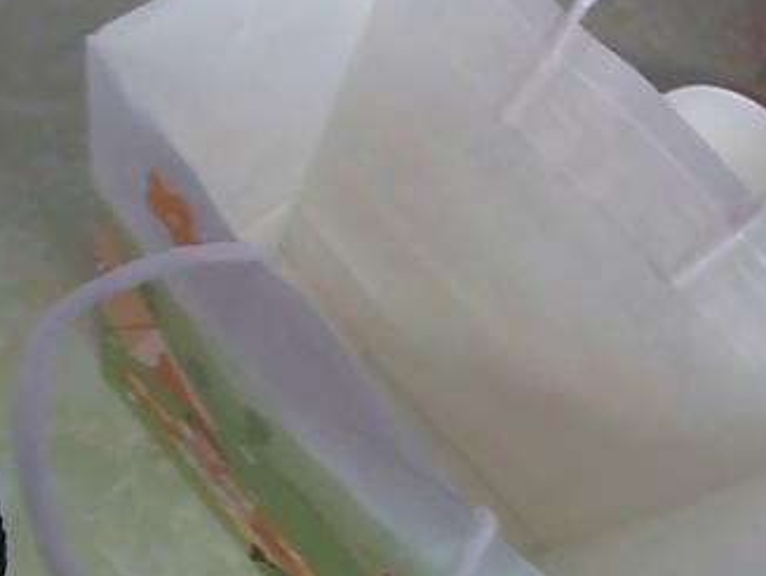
<question>I need the distance from the fingertips to the bag at pixel (372, 137).</question>
<answer>approximately 278 mm</answer>
